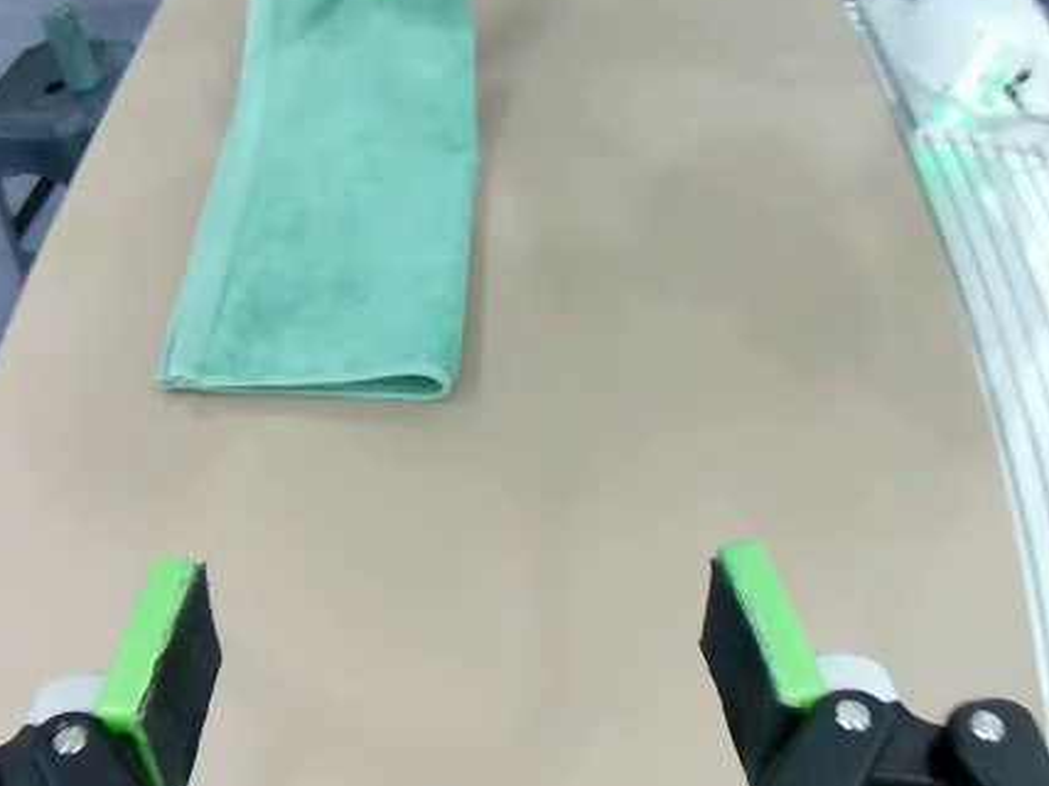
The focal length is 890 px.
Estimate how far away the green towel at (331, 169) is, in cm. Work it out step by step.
Actual span ≈ 17.6 cm
Opposite edges: (217, 163), (475, 178)
Span in pixels = √((475 - 217)² + (178 - 163)²) = 258 px
Distance = focal length · actual span / span in pixels = 890 · 17.6 / 258 = 60.7 cm
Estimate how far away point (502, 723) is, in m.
0.378
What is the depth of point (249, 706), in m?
0.382
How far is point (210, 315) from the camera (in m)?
0.511
